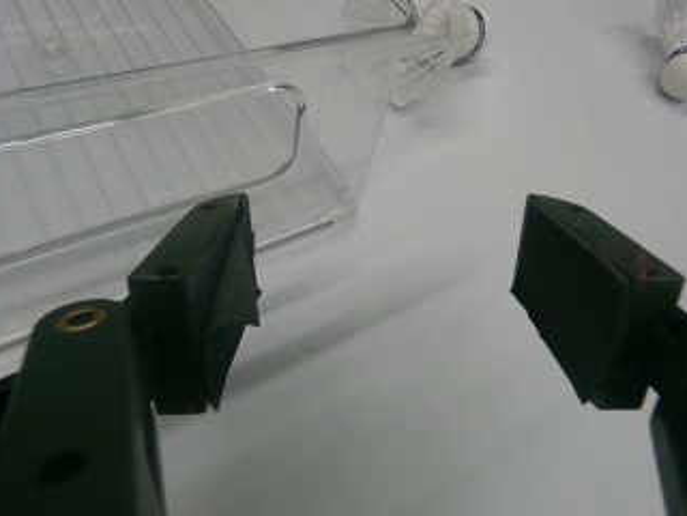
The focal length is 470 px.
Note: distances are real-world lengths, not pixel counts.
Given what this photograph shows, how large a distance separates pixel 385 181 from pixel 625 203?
11.5 cm

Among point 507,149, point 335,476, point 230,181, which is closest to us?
point 335,476

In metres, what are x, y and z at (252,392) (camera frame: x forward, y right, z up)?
(0.136, -0.026, -0.039)

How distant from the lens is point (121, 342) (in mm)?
68

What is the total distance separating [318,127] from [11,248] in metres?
0.10

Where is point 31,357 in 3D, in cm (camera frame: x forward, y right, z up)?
(6.5, -4.3, -1.4)

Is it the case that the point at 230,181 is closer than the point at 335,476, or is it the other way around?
the point at 335,476

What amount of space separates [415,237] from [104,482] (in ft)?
0.47

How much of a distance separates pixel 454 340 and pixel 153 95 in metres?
0.12

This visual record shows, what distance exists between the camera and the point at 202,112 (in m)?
0.20

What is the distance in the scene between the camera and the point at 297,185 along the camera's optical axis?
182 millimetres

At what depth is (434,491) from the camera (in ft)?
0.42

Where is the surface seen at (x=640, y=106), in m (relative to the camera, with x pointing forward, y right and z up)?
(0.260, 0.172, 0.087)

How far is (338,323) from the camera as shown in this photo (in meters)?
0.15

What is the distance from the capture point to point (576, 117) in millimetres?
243

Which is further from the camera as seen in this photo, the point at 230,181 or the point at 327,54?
the point at 230,181

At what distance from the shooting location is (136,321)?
0.07 m

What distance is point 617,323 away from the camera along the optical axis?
7.5 cm

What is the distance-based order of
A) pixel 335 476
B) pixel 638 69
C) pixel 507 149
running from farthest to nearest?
pixel 638 69
pixel 507 149
pixel 335 476

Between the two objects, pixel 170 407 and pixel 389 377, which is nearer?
pixel 170 407

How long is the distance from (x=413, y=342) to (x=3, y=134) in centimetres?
12.0

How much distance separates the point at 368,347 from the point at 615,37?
294mm

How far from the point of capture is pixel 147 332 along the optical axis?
0.07m
